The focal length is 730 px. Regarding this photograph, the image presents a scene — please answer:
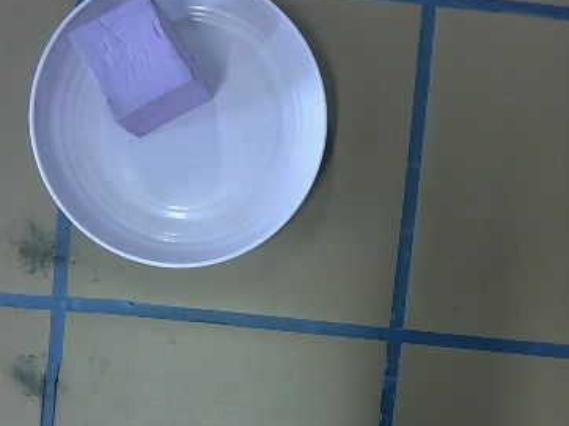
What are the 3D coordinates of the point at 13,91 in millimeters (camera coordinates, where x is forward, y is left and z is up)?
(532, 189, 84)

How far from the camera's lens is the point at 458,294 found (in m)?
0.511

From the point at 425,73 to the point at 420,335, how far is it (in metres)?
0.186

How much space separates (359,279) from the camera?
0.515m

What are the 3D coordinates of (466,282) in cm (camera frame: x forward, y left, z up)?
(51.0, -13.0, -4.9)

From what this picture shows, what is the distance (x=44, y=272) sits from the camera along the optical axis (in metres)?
0.528

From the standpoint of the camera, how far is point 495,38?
20.23 inches

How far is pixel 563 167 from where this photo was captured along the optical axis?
0.509 metres

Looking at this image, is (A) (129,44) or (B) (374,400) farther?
(B) (374,400)

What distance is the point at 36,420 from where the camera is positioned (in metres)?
0.525

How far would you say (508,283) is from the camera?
50.9 centimetres

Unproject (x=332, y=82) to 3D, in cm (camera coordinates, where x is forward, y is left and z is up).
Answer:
(51.9, -3.4, 9.2)

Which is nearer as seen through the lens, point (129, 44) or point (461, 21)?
point (129, 44)

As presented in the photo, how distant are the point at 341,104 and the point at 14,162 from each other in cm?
23.4

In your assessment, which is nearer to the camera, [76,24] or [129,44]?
[129,44]

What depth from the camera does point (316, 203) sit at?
51.8cm

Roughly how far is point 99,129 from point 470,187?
264 millimetres

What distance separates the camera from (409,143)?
1.690 ft

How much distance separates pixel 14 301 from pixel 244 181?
18.4 centimetres

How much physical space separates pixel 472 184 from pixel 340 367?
16.1 cm

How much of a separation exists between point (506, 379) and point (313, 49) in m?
0.273
